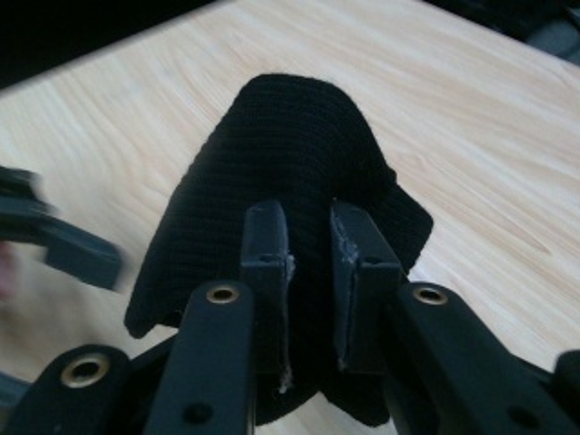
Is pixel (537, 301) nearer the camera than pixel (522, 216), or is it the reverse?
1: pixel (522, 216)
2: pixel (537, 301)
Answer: 2: pixel (537, 301)
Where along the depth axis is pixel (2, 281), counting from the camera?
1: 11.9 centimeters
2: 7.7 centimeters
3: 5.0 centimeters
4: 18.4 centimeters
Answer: 4: 18.4 centimeters
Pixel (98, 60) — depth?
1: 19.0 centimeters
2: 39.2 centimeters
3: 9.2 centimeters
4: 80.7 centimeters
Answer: 2: 39.2 centimeters
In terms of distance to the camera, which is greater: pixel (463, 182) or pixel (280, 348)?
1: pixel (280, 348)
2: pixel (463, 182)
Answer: 2: pixel (463, 182)
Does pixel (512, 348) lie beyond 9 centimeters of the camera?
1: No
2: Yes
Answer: 2: Yes
